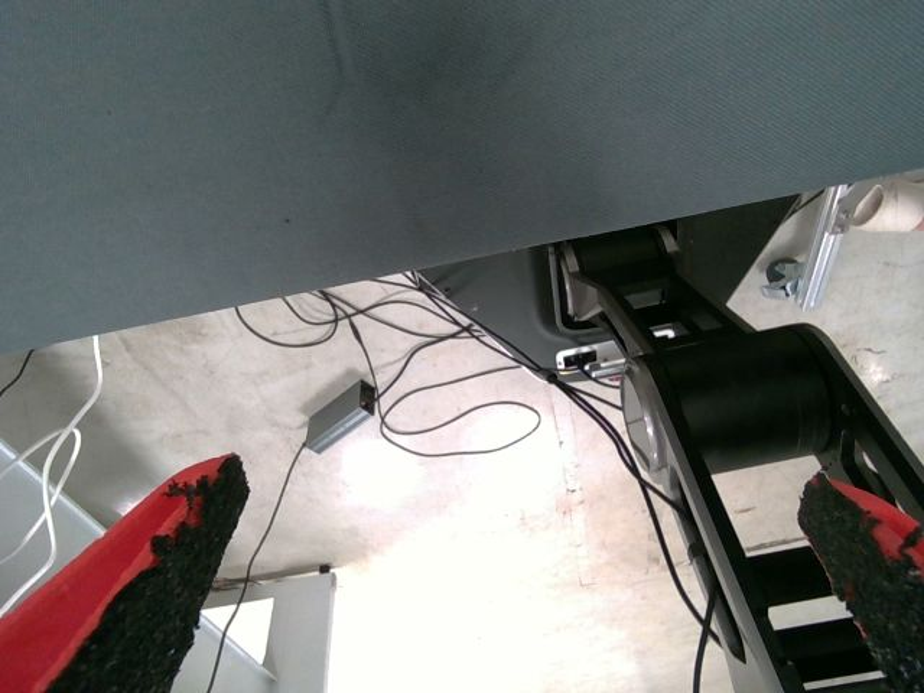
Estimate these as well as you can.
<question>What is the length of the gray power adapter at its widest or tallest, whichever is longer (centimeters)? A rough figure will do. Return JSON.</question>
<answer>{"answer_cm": 22}</answer>
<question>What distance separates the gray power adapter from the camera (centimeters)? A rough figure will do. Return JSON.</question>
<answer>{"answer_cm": 134}</answer>
